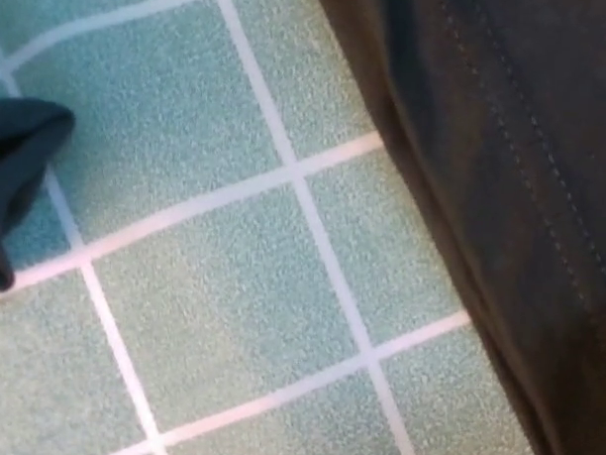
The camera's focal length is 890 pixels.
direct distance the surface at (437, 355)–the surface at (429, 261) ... 0.7in
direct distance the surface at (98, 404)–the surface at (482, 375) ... 2.9in
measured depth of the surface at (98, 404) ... 6.9in
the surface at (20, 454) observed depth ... 7.0in
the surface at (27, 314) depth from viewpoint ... 7.0in
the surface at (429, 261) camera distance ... 6.6in
